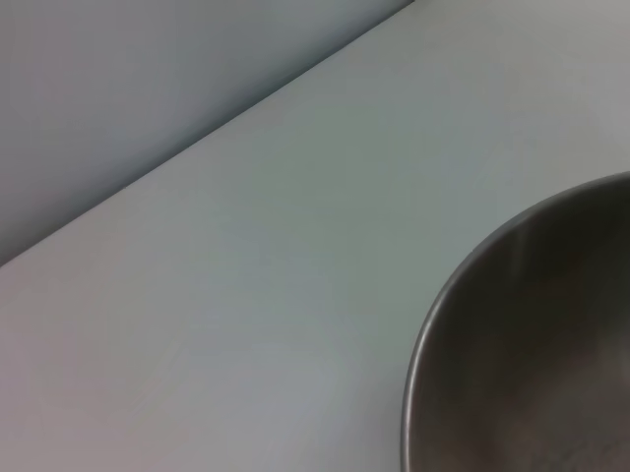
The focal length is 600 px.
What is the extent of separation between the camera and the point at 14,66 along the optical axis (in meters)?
0.31

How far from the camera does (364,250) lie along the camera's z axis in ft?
1.07

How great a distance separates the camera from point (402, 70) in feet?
1.41

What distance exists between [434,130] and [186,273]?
0.595 feet

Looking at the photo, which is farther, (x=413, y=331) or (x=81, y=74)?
(x=81, y=74)

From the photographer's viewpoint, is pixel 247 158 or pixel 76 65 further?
pixel 247 158

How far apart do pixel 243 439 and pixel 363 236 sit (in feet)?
0.42

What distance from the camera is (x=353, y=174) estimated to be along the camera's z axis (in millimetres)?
366

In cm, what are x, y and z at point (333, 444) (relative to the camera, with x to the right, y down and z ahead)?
(1.1, 8.8, 25.7)

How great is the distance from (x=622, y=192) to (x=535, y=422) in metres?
0.10

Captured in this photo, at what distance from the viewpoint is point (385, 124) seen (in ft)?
1.29

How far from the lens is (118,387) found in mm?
285

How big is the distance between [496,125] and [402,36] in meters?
0.12

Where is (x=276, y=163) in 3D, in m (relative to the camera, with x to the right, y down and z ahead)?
(-0.020, -0.047, 0.378)

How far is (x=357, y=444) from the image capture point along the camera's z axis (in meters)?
0.26

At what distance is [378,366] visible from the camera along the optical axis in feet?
0.92

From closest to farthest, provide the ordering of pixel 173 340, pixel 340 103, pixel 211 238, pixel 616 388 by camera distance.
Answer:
pixel 616 388 < pixel 173 340 < pixel 211 238 < pixel 340 103

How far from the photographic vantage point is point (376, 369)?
27.9 centimetres

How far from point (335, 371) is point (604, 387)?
11.6 centimetres

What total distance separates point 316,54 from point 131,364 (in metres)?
0.28

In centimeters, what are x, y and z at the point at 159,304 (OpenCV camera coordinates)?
(-7.8, 3.5, 31.5)

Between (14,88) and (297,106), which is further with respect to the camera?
(297,106)

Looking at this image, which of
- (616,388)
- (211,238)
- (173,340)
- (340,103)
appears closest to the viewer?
(616,388)
